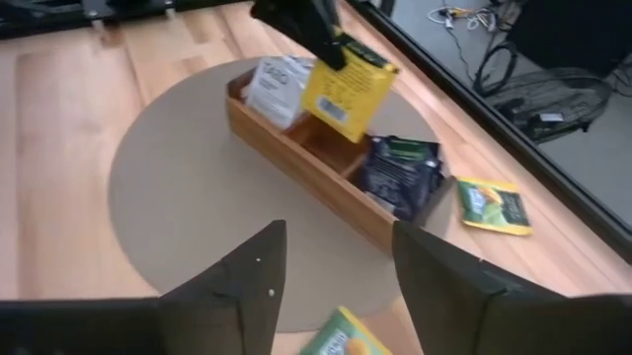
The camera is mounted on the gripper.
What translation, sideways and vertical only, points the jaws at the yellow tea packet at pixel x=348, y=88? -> right 17 mm, up 34 mm
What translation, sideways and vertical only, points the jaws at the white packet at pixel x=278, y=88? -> left 48 mm, up 28 mm
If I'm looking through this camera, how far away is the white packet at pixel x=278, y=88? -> 333 mm
